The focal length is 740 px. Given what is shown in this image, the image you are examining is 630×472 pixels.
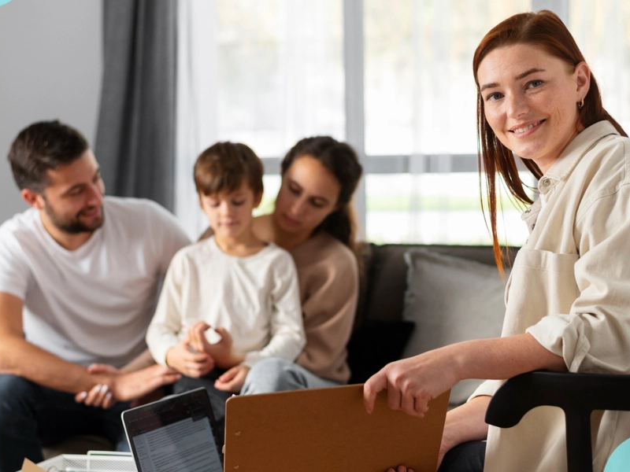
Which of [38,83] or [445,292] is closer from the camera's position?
[445,292]

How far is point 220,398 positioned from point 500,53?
44.0 inches

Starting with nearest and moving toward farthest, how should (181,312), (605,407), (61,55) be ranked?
(605,407) < (181,312) < (61,55)

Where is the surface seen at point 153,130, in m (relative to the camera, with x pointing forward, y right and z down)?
(3.08, -0.67, -0.44)

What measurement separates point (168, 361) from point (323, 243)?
566mm

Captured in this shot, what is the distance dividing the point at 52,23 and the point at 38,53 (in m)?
0.14

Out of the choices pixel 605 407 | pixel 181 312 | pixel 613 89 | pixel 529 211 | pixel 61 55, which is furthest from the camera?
pixel 61 55

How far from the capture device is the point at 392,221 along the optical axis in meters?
2.93

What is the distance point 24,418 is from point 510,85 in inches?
57.8

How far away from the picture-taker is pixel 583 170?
3.13 feet

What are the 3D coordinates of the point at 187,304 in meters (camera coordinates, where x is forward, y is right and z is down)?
(1.97, -0.34, 0.18)

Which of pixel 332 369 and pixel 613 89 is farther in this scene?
pixel 613 89

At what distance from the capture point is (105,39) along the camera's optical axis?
10.1ft

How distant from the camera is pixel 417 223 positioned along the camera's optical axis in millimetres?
2863

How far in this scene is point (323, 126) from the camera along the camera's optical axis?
2.97 metres

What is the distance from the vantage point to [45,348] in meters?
2.14

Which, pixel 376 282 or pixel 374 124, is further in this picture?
pixel 374 124

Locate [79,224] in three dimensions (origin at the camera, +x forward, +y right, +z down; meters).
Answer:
(2.10, -0.66, -0.03)

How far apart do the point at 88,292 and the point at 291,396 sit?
1.35 metres

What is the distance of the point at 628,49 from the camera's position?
2617mm

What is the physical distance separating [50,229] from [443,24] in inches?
63.1

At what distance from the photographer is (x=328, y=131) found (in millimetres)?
2964

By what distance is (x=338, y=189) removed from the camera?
2107 mm
